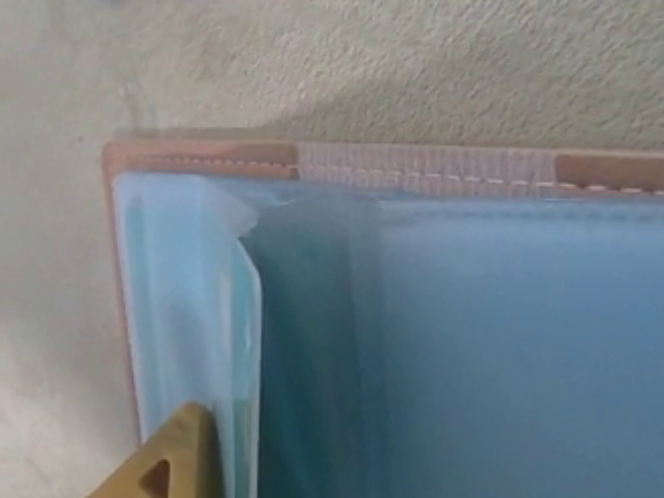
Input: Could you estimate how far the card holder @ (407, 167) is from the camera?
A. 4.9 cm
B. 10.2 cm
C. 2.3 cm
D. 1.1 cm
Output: B
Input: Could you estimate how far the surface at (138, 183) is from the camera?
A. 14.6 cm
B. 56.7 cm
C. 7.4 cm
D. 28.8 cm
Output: A
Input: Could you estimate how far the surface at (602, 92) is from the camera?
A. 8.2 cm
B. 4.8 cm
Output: A
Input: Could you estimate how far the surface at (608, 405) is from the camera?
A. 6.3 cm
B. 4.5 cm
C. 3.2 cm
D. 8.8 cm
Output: D
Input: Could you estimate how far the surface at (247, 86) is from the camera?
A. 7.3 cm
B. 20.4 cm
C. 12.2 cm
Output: C
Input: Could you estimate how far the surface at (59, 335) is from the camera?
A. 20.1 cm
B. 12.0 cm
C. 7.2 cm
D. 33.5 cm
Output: A
